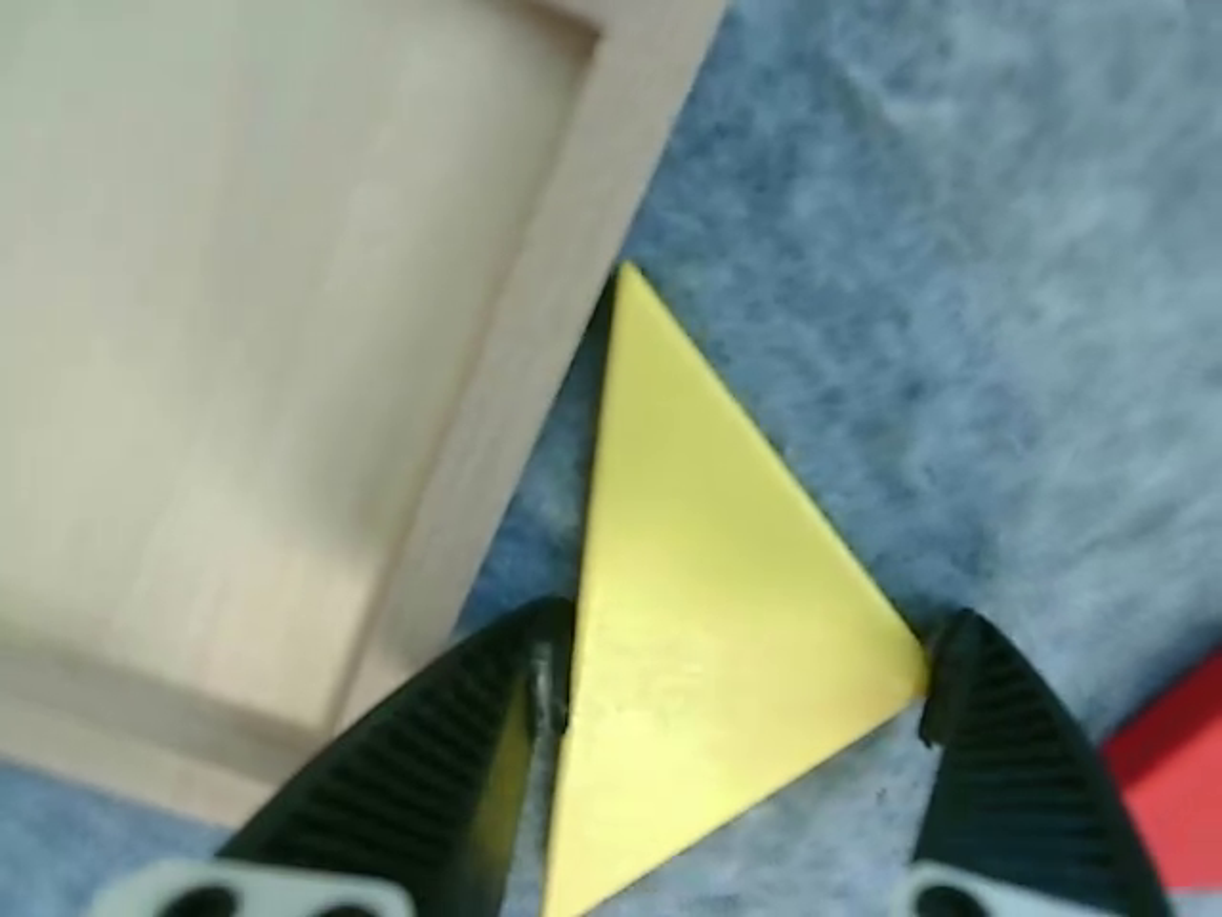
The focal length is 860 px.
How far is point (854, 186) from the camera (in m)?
0.101
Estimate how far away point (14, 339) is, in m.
0.104
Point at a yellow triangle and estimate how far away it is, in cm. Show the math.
Location: (739, 650)
Endpoints: (581, 590), (907, 629)
Apparent size = √((907 - 581)² + (629 - 590)²) = 328 px
Real size ≈ 4.2 cm
Distance from the camera = focal length · real size / apparent size = 860 · 4.2 / 328 = 11.0 cm
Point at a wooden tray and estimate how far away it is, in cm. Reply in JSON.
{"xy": [312, 237], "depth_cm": 10.0}
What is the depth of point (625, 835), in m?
0.119
